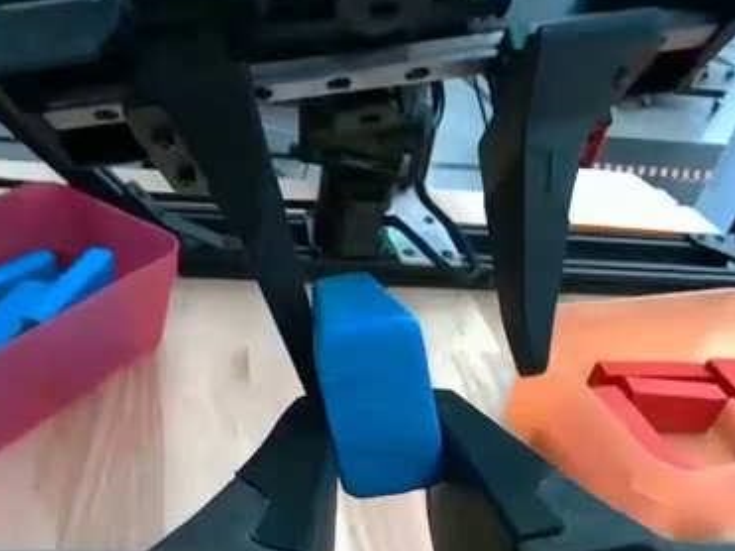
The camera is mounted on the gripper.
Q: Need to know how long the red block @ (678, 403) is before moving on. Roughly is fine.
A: around 5 centimeters
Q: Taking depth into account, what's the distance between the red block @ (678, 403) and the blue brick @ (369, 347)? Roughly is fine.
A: around 37 centimeters
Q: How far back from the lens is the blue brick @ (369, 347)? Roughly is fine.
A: around 9 centimeters
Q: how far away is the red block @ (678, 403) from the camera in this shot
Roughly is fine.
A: around 38 centimeters
